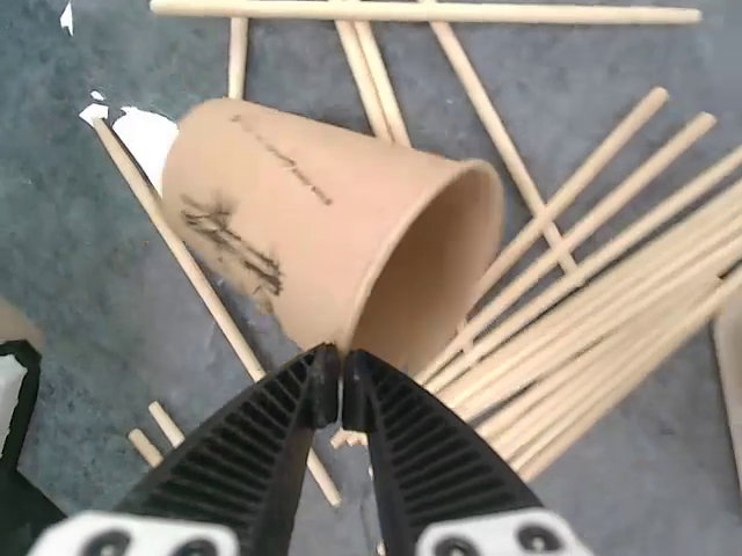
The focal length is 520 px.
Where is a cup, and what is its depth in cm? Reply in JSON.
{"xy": [314, 221], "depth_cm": 14.1}
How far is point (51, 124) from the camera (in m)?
0.197
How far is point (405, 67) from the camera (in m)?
0.199
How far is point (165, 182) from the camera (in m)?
0.182
